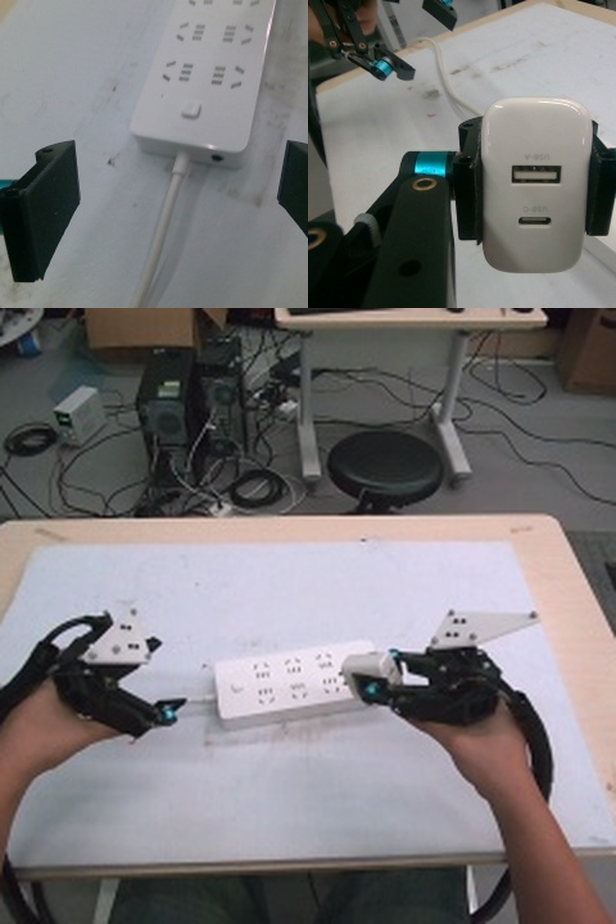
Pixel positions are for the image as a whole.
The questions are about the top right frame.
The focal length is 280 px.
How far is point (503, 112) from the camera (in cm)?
8.8
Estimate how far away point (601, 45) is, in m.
0.45
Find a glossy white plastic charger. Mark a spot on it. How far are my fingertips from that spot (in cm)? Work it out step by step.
Where the fingertips would meet: pixel (524, 169), depth ≈ 11.2 cm
Glossy white plastic charger: pixel (535, 186), depth ≈ 9.1 cm
Ahead = object depth - fingertip depth = 9.1 - 11.2 = -2.1 cm
Right of the fingertips ≈ 0.2 cm
Down from the fingertips ≈ 0.4 cm
Distance = √(ahead² + right² + down²) = √((-2.1)² + 0.2² + 0.4²) = 2.1 cm
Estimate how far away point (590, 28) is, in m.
0.50
